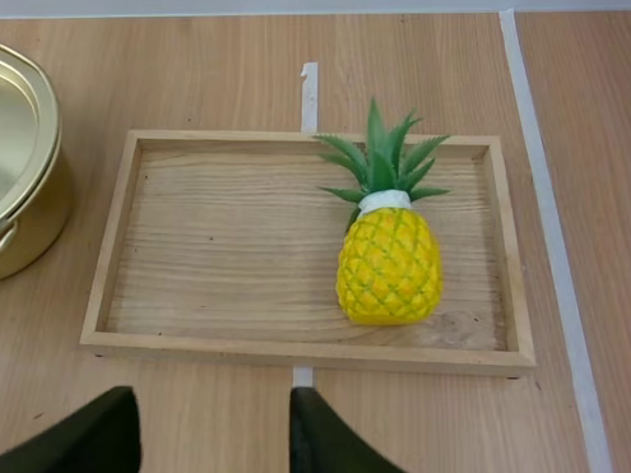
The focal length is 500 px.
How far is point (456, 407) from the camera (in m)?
0.286
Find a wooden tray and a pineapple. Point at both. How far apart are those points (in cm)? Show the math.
Wooden tray: pixel (217, 268), depth ~ 32.2 cm
Pineapple: pixel (389, 269), depth ~ 25.4 cm
Gap across the image ~ 9.5 cm
Depth gap = 32.2 - 25.4 = 6.8 cm
Total distance = sqrt(gap across the image**2 + depth gap**2) = sqrt(9.5**2 + 6.8**2) = 11.7 cm
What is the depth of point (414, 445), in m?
0.278
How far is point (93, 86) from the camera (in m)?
0.406
